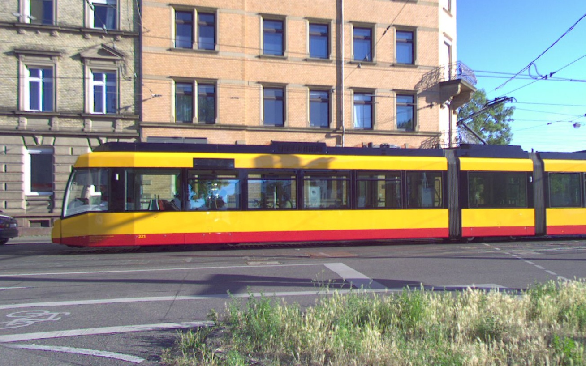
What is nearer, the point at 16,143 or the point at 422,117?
the point at 16,143

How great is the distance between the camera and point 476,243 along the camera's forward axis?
15334 millimetres

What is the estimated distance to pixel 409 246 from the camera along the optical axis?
46.6 ft

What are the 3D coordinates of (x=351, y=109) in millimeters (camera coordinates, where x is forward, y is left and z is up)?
(23101, -3067, 3669)

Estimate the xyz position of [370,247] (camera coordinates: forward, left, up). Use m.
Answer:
(14.23, -2.51, -2.02)

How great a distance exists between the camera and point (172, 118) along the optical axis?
2142cm

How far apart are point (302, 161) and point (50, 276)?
25.2ft

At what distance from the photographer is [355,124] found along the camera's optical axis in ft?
76.7

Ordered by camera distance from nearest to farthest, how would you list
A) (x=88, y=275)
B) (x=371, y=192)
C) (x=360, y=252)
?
1. (x=88, y=275)
2. (x=360, y=252)
3. (x=371, y=192)

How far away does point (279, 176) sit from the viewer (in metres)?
16.7

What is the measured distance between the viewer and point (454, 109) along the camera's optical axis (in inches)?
1004

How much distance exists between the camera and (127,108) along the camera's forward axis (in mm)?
21251

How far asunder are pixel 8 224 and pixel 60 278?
9352 millimetres

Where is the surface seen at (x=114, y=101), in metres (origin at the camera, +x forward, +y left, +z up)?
(21.50, 8.31, 3.70)

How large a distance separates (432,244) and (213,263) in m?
8.03

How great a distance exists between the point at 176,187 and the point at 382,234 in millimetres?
6702

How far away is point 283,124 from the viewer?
22.4 m

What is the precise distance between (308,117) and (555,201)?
38.9ft

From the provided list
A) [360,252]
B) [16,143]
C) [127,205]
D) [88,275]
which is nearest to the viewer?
[88,275]

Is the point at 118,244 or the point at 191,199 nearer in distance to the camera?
the point at 118,244

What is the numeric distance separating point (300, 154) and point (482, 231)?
270 inches

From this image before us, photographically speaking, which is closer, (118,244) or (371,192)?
(118,244)

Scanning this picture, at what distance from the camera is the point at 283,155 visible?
1430cm
